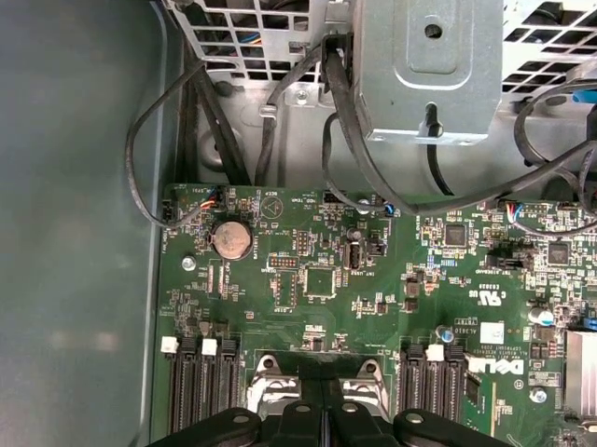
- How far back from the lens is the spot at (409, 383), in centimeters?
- 19.8 centimeters.
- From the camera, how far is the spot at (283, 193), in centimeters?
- 20.5 centimeters.
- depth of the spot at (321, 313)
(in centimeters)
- 20.3 centimeters.
